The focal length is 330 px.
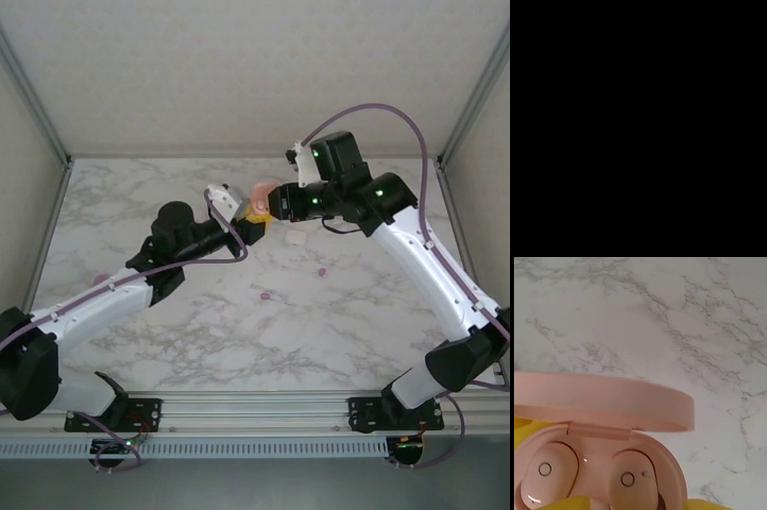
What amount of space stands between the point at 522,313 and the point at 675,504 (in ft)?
1.883

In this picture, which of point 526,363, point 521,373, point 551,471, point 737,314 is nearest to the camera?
point 521,373

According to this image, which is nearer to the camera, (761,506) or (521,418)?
(521,418)

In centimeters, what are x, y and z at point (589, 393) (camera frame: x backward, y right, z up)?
(-7.3, -1.1, -0.2)

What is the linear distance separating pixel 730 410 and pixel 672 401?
1.113 feet

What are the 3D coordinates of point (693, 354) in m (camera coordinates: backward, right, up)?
(-0.441, 0.071, 0.038)

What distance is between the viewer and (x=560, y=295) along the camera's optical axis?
0.573m

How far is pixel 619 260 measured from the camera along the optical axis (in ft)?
1.782

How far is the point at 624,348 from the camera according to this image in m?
0.487

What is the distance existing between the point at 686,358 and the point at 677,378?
2.8 cm

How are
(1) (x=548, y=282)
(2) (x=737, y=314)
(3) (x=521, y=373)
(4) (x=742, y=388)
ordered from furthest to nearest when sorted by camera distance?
(1) (x=548, y=282), (2) (x=737, y=314), (4) (x=742, y=388), (3) (x=521, y=373)

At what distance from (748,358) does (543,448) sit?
13.90 inches

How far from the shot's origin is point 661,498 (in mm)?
99

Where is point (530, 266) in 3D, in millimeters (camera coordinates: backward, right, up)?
(-630, -211, 224)

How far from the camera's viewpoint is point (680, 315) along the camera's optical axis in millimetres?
467

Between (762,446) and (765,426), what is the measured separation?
2.3cm

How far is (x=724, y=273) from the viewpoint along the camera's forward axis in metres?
0.458

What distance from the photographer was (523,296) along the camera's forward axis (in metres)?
0.612

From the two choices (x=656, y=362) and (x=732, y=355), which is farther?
(x=656, y=362)

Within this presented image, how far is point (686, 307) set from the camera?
467 mm

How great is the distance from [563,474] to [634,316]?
419 millimetres

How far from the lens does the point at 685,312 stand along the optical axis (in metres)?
0.465

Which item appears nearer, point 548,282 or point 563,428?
point 563,428
